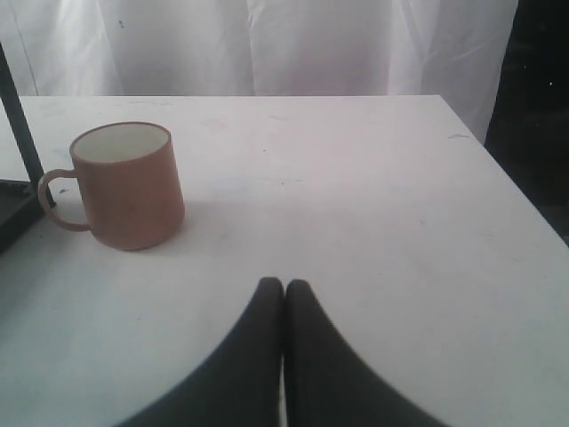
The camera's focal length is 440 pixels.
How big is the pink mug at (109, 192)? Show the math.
Real size ≈ 11.0 cm
Endpoints: (97, 127), (120, 249)
Size in the image = √((120 − 97)² + (249 − 127)²) = 124 px
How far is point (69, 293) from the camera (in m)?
0.349
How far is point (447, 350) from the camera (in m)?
0.302
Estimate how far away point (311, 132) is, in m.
0.599
